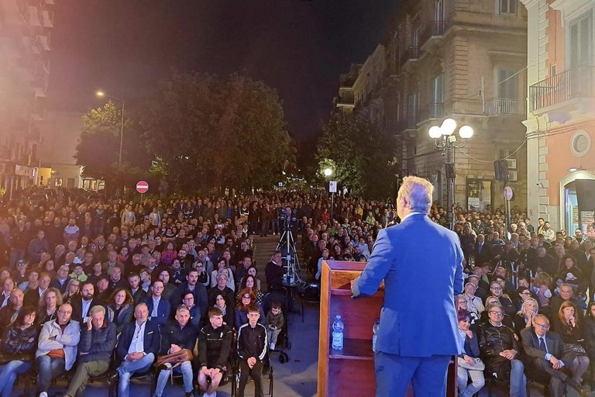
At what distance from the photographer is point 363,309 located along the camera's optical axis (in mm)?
3525

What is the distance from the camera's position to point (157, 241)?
1105 cm

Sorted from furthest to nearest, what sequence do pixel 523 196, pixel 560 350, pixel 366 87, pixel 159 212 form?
pixel 366 87
pixel 523 196
pixel 159 212
pixel 560 350

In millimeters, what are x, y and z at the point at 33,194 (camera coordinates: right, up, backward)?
(-18623, 301, -29469)

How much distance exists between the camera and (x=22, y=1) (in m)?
39.2

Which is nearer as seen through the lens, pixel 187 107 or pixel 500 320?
pixel 500 320

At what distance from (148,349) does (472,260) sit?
30.1 ft

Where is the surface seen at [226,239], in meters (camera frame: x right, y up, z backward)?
(-2.03, -1.17, -11.97)

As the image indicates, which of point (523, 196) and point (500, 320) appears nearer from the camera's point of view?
point (500, 320)

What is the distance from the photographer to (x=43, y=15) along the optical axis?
46.3m

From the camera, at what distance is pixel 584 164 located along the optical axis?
1399 cm

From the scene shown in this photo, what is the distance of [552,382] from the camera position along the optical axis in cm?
533

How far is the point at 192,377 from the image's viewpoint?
562cm

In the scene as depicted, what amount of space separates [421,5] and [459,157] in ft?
35.7

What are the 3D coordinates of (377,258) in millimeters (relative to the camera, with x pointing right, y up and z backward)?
(482, -361, -2510)

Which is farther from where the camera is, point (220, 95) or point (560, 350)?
point (220, 95)

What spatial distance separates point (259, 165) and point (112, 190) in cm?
1798

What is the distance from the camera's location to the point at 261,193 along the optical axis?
3359 cm

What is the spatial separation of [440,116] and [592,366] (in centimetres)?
1958

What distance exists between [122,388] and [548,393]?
18.6 ft

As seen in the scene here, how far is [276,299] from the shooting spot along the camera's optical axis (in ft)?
27.3

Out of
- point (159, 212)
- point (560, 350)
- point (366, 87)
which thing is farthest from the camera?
point (366, 87)

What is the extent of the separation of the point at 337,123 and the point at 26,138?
123 ft
